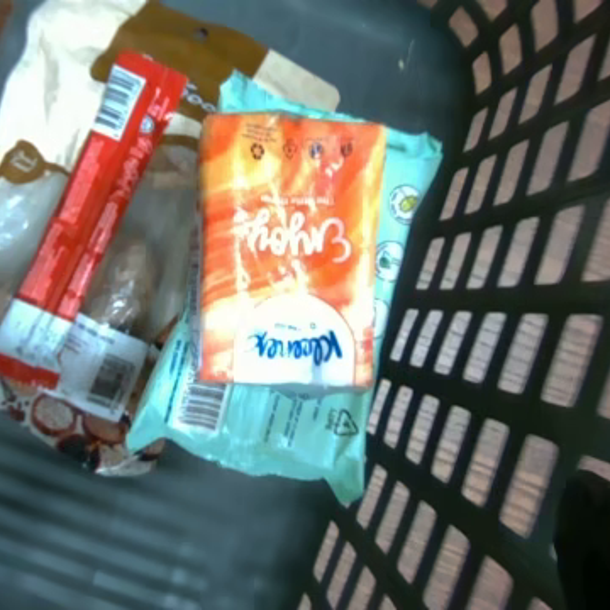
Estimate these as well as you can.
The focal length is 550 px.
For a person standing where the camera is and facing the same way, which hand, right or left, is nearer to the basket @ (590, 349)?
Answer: right
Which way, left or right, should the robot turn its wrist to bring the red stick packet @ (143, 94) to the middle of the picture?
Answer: left
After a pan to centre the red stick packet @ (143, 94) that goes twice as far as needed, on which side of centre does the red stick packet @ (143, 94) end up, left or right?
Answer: right
